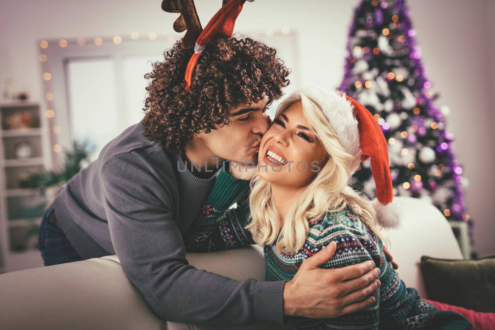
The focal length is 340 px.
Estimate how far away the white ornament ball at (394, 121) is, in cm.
334.8
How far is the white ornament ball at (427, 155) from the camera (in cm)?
331.6
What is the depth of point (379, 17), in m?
3.36
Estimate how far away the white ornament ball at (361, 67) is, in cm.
342.8
